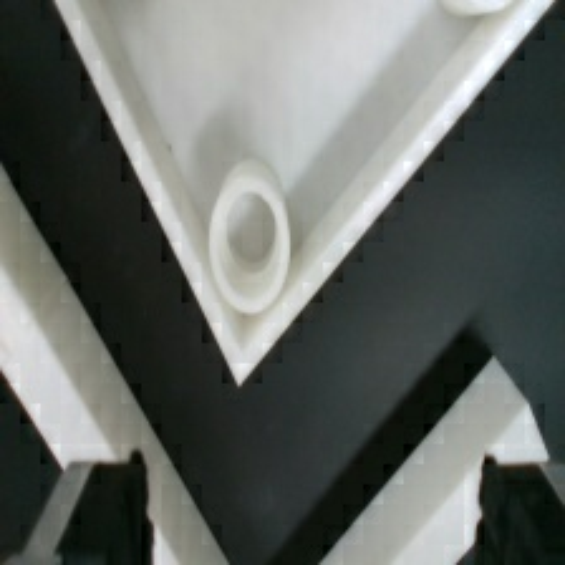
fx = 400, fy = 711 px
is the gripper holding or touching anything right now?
The gripper doesn't appear to be holding anything; its jaws are open with a gap between them.
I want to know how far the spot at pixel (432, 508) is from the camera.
~7.5 inches
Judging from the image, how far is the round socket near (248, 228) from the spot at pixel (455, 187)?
~3.9 inches
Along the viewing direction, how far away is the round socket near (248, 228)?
~7.4 inches
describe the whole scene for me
A white panel with raised edges points its corner down toward the middle of a dark surface, with a round hollow ring inside that corner and part of another rounded white piece at the top right. White bar-like pieces run diagonally along the lower left and lower right. Two dark gripper fingers show at the bottom corners.
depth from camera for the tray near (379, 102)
~7.1 inches
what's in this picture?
A wrist-camera view of white parts on a dark surface, including the corner of a raised-edge panel with a round hollow ring in it, with two dark gripper fingers at the bottom.
